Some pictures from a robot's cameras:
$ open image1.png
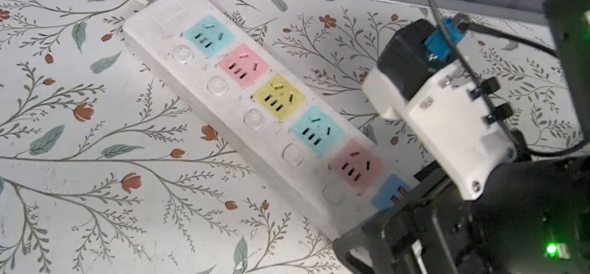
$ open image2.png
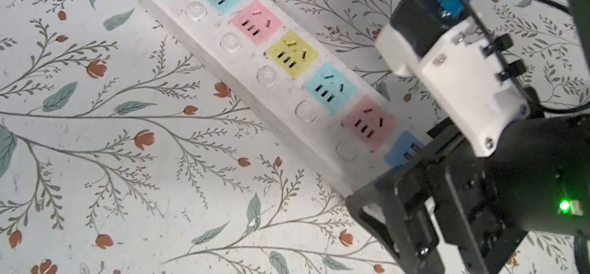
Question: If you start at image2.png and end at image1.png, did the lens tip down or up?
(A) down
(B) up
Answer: (B) up

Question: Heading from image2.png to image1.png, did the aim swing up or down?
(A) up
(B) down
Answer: (A) up

